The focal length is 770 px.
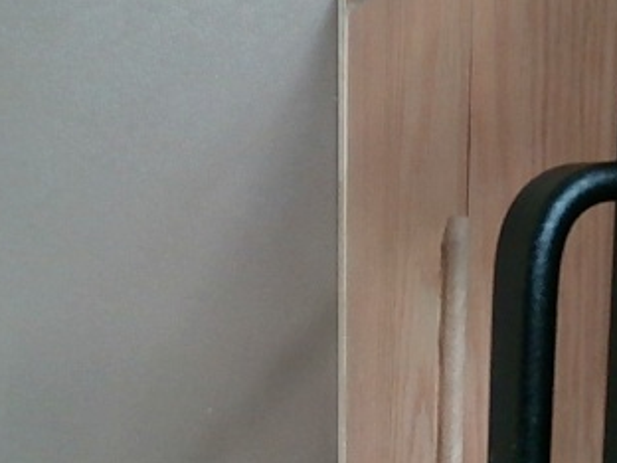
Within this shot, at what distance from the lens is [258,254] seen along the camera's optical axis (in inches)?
14.84

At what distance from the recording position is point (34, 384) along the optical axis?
36.1 cm

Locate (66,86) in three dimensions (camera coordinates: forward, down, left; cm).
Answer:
(35.7, -6.3, 10.5)

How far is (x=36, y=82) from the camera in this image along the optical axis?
1.162 feet

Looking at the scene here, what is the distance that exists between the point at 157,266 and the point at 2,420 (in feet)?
0.321

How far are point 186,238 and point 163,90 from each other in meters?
0.068

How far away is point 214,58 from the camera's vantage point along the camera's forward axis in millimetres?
368

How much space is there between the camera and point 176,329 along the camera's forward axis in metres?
0.372

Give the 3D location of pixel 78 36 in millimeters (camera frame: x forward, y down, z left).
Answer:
(357, -84, 100)

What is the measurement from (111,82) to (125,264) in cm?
8.2

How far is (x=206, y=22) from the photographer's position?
0.367 metres

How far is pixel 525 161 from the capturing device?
190 millimetres

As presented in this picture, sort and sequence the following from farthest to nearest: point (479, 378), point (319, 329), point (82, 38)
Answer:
point (319, 329)
point (82, 38)
point (479, 378)

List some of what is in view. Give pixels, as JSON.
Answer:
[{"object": "thin black U-shaped wire handle", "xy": [538, 440]}]

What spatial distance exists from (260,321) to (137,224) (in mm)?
73

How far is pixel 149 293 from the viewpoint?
368 millimetres

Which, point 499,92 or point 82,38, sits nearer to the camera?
point 499,92
